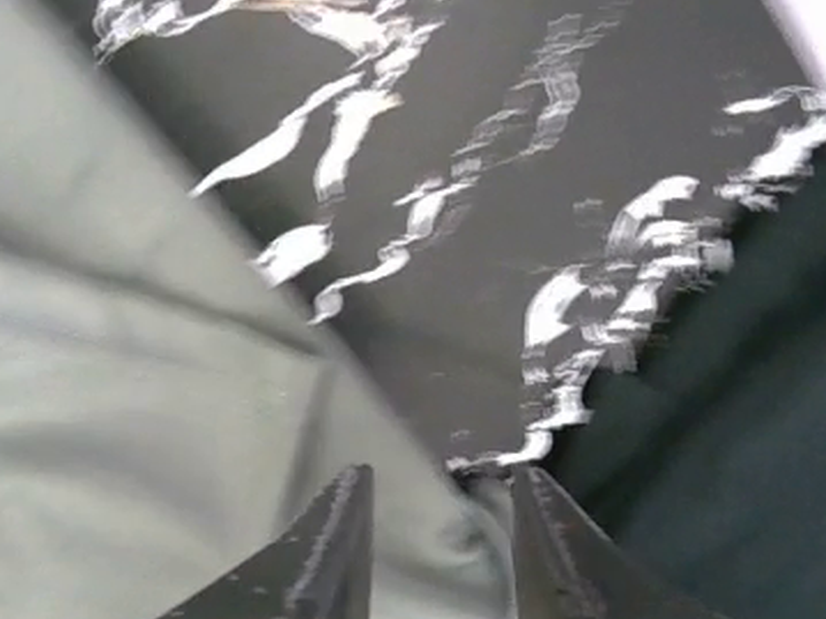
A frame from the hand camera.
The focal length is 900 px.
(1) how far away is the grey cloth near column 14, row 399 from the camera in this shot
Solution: 8.9 inches
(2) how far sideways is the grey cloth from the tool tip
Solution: left by 4.2 inches
